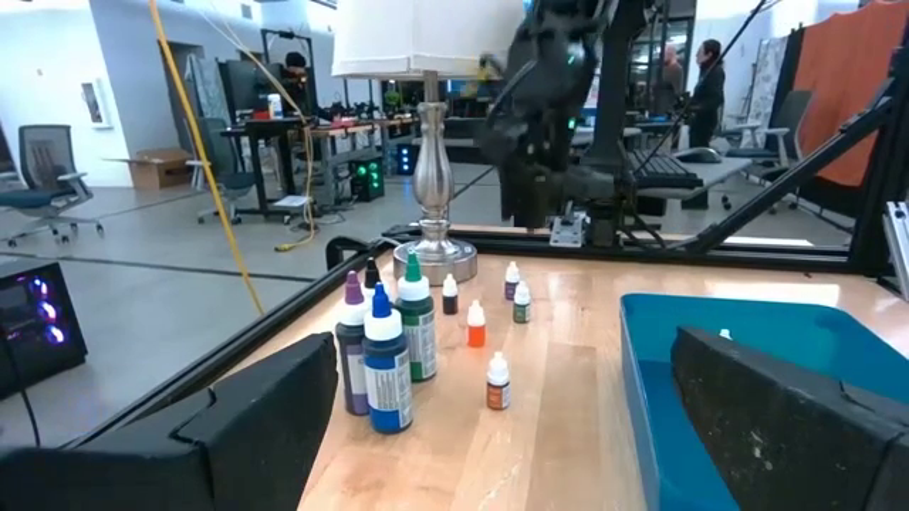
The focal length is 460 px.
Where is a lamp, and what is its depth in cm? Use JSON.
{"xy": [405, 40], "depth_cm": 47.1}
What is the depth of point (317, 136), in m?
3.723
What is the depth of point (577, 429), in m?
0.355
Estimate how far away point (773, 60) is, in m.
4.072
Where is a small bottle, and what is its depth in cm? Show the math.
Location: (497, 375)
Endpoints: (498, 352), (498, 409)
Span in the image = 409 - 352 = 57 px
Physical span ≈ 4.7 cm
Depth = focal length * physical span / span in the image = 460 * 4.7 / 57 = 37.9 cm
